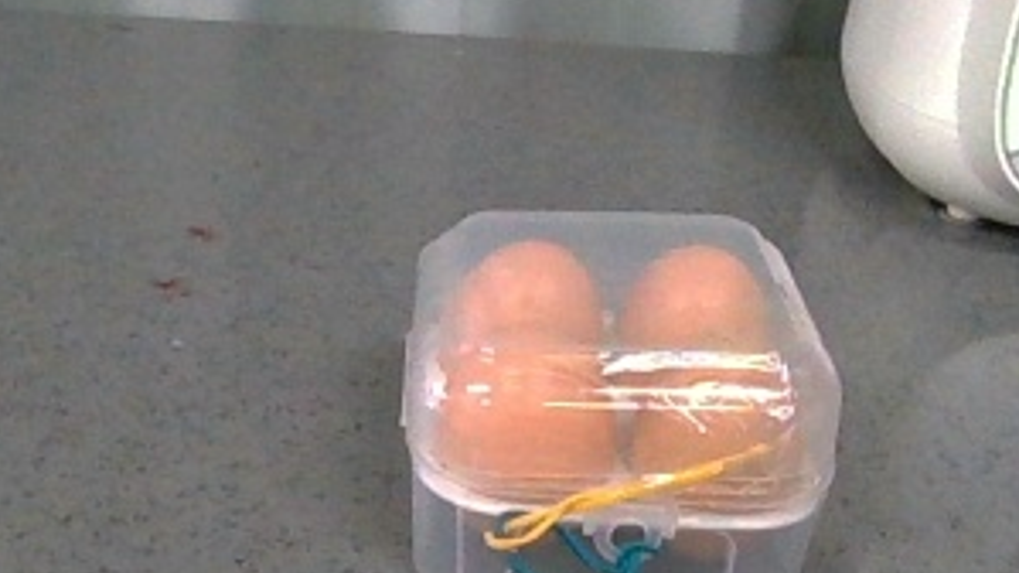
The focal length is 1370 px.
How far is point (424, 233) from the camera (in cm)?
51.9
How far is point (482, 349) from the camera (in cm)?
31.9
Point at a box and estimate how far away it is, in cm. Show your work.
Pixel: (618, 376)
Edges: (403, 403), (835, 427)
Size in pixels = √((835 - 403)² + (427 - 403)²) = 433 px
True size ≈ 10.0 cm
Distance from the camera = focal length × true size / size in pixels = 1370 × 10.0 / 433 = 31.6 cm
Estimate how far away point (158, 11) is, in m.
0.760
